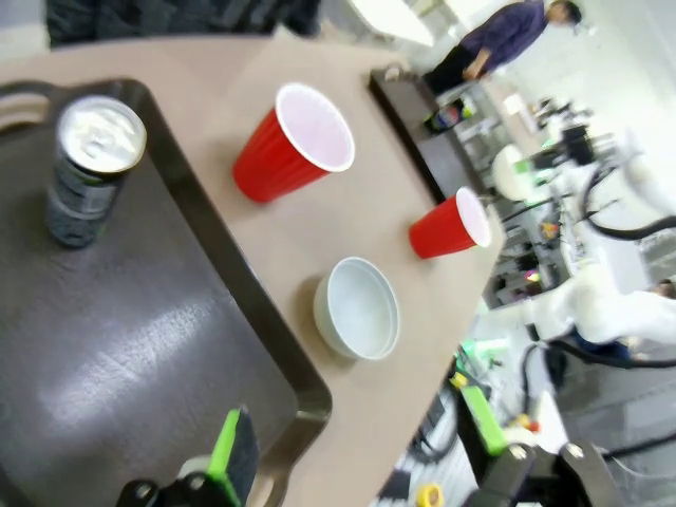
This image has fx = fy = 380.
Give me the depth of the point at x=286, y=416. Round it.

33 cm.

How far is the point at x=70, y=342 located from the point at x=455, y=287? Round it.

61 cm.

Depth check: which is nearer the camera, the point at x=136, y=321 or the point at x=455, y=287?

The point at x=136, y=321.

How far into the scene is the point at x=70, y=342, counting from the camera? Round it.

22 cm.

I'm checking: the point at x=352, y=280 further than 22 cm from the camera? Yes or no?

Yes.

